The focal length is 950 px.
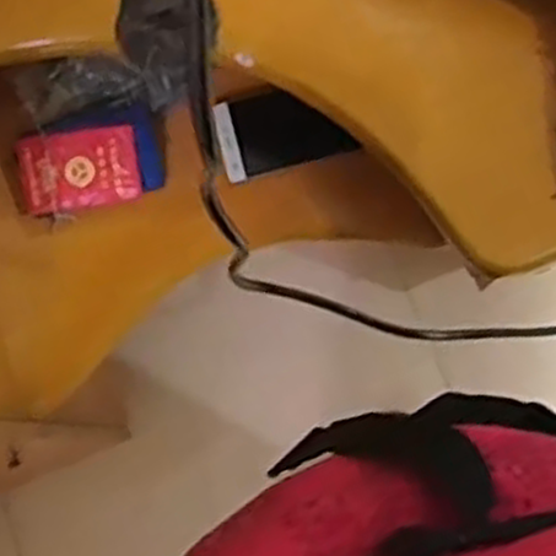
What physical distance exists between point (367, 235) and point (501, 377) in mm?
541

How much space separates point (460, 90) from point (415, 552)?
0.380 metres

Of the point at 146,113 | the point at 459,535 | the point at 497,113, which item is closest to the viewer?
the point at 459,535

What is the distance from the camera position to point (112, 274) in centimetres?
81.5

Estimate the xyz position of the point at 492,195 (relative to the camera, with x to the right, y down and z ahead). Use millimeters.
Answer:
(146, -56, 644)

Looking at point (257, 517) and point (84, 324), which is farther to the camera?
point (84, 324)

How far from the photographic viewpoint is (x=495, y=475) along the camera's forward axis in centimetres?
39.0

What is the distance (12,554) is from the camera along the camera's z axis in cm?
128.6

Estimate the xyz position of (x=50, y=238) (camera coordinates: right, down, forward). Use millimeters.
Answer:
(-187, -33, 789)

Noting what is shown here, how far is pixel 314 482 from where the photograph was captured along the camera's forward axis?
1.373 ft

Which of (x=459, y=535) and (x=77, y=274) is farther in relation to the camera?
(x=77, y=274)

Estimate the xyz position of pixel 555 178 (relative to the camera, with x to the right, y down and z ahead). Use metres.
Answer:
(0.187, -0.068, 0.639)

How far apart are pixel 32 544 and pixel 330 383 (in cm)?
43.9

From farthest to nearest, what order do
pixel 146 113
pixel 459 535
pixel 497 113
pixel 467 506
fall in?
pixel 146 113 → pixel 497 113 → pixel 467 506 → pixel 459 535

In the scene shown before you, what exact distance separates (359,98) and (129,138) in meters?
0.200

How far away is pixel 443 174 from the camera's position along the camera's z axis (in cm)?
64.5

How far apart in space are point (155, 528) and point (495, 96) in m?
0.828

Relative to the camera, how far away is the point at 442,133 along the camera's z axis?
0.643 metres

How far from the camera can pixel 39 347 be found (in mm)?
773

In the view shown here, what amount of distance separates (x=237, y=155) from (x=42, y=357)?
8.88 inches

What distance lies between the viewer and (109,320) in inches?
31.95

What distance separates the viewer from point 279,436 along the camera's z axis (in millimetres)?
1266
